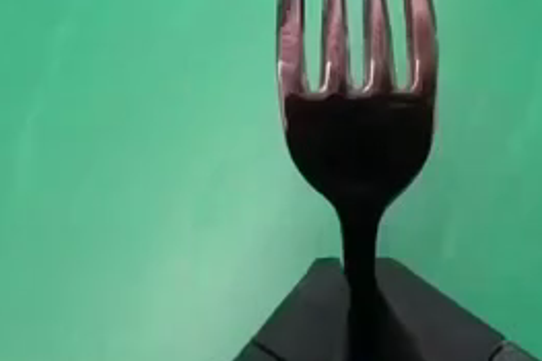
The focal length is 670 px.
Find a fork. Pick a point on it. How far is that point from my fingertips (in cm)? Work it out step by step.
Where the fingertips would meet: at (359, 290), depth: about 11.0 cm
Fork: at (357, 128), depth: about 9.4 cm
Forward = object depth - fingertip depth = 9.4 - 11.0 = -1.6 cm
Right of the fingertips: about -0.2 cm
Down from the fingertips: about -2.5 cm
Distance = sqrt(forward^2 + right^2 + down^2) = sqrt((-1.6)^2 + (-0.2)^2 + (-2.5)^2) = 3.0 cm
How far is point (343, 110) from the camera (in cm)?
9.3
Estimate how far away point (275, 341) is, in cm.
7.6
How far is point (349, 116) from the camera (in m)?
0.093
